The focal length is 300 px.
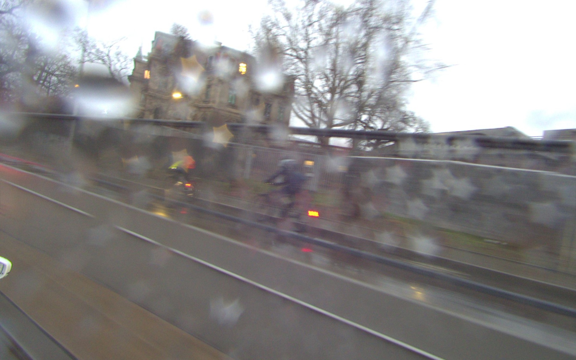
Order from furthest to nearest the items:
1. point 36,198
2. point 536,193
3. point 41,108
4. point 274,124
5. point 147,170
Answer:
point 274,124
point 41,108
point 147,170
point 536,193
point 36,198

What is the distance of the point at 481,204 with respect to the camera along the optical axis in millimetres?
8916

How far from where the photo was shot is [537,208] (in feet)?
26.8

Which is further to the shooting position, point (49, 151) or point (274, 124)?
point (274, 124)

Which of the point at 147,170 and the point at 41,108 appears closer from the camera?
the point at 147,170

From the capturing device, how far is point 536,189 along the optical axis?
8.26 meters

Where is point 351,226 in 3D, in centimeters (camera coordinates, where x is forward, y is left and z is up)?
(914, -192, -113)

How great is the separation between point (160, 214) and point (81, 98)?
74.0 ft

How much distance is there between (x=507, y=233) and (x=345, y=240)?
4.89 m

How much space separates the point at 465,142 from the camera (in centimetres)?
3441

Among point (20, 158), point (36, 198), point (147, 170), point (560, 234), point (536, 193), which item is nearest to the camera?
point (36, 198)

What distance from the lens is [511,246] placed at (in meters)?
7.94

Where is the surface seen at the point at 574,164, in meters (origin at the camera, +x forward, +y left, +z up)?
(29.51, -28.41, 2.29)

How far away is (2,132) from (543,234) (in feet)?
44.6

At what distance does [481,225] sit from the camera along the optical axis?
349 inches

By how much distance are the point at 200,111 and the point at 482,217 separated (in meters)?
49.2

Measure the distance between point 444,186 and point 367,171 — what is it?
2.39m

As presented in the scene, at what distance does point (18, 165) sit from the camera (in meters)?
5.57

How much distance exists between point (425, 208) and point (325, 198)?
526 cm

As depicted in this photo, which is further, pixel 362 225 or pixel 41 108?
pixel 41 108

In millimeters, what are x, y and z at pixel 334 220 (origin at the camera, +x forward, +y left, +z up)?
(9590, -1481, -1019)

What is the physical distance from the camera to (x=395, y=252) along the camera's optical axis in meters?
6.88

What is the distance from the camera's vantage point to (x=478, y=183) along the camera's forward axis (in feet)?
29.4
